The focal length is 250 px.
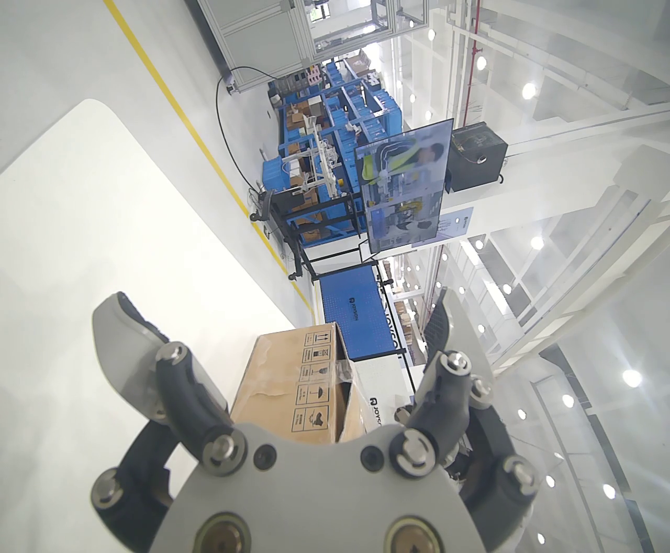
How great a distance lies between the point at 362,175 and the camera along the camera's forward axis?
226.7cm

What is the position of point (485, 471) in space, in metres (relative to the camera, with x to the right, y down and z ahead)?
(0.045, 0.051, 0.064)

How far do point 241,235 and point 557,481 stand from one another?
7314 mm

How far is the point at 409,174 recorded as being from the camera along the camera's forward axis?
2306mm

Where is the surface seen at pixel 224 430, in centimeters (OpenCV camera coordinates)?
(-2.4, 3.7, 6.1)

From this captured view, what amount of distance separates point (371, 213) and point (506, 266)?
12.920ft

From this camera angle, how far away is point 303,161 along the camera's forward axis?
3.291 metres

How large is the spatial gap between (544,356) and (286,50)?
6945 millimetres

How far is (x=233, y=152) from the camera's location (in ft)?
7.316

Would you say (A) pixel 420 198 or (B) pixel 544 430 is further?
(B) pixel 544 430

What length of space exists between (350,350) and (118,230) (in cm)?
350.7

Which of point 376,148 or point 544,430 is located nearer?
point 376,148

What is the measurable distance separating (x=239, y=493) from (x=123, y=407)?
24.0 cm

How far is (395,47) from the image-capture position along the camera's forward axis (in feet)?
16.015

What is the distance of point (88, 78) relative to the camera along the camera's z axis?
0.852 meters

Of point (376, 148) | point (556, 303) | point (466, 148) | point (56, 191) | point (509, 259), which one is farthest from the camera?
point (509, 259)

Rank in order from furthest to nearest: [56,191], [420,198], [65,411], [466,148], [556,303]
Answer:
[556,303] > [466,148] > [420,198] > [56,191] > [65,411]

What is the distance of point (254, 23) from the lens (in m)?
2.100

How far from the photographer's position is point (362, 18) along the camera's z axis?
2.758 metres

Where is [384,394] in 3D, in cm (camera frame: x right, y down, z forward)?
(80.1, 141.0, 309.0)

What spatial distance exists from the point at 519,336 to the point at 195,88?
648.7 cm

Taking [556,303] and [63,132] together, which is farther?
[556,303]

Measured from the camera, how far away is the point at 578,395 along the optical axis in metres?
4.276
